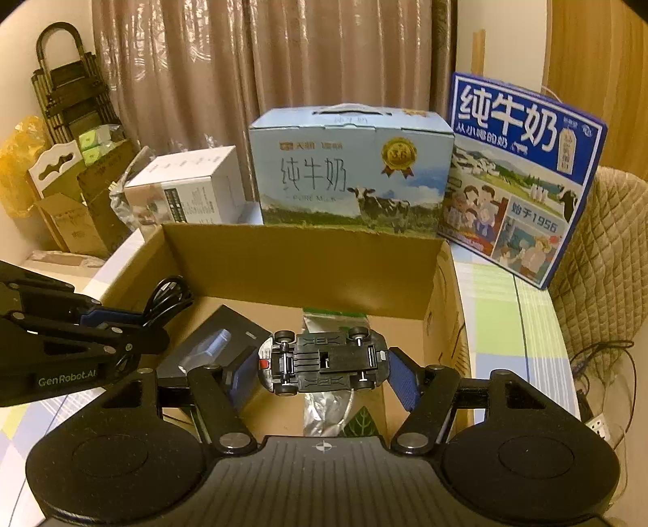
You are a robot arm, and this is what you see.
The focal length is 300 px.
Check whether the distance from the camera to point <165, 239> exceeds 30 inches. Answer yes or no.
no

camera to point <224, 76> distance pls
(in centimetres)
That's 112.3 centimetres.

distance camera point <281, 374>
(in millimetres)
The depth is 129 millimetres.

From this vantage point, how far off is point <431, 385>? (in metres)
0.084 metres from the camera.

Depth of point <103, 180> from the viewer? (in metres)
Its depth is about 0.891 metres.

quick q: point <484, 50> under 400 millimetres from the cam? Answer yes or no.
no

